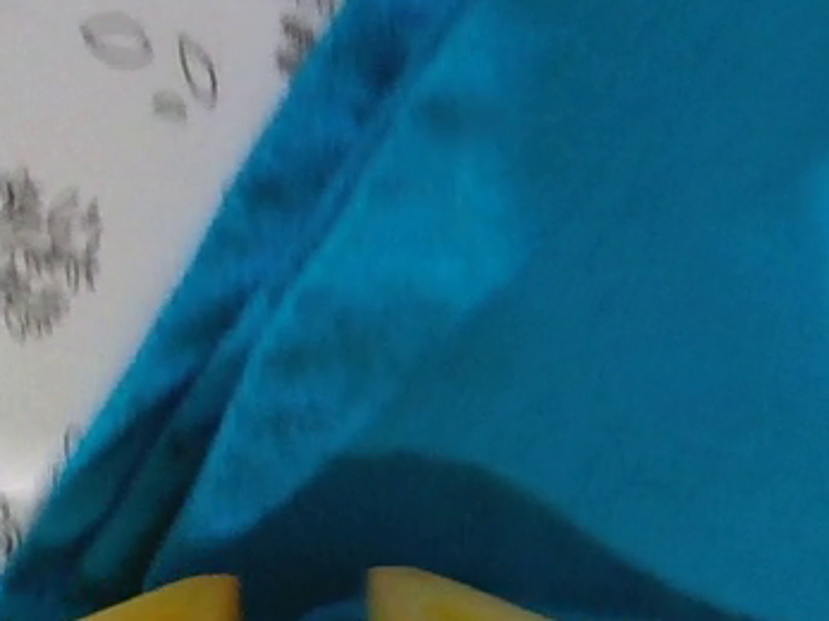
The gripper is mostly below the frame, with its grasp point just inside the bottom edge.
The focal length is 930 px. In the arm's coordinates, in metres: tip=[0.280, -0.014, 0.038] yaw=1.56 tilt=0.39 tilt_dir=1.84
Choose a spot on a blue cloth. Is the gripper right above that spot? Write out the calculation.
Blue cloth: pixel (605, 299)
Spot straight below the gripper: (305, 618)
Error right in the image ≈ 0.047 m
Error up in the image ≈ 0.022 m
Image right, in the arm's axes = (cos(yaw), sin(yaw)) = (cos(1.56), sin(1.56)) = (0.011, 1.000)
Image up, in the arm's axes = (-sin(yaw), cos(yaw)) = (-1.000, 0.011)
Move = error right × image right + error up × image up = 0.047 × (0.011, 1.000) + 0.022 × (-1.000, 0.011) = (-0.021, 0.047) m
Goal = tip + move = (0.280, -0.014) + (-0.021, 0.047) = (0.259, 0.033) m
Length of the move = √((-0.021)² + 0.047²) = 0.051 m
Lined up (within 0.02 m)? 0.051 ≥ 0.02, so no
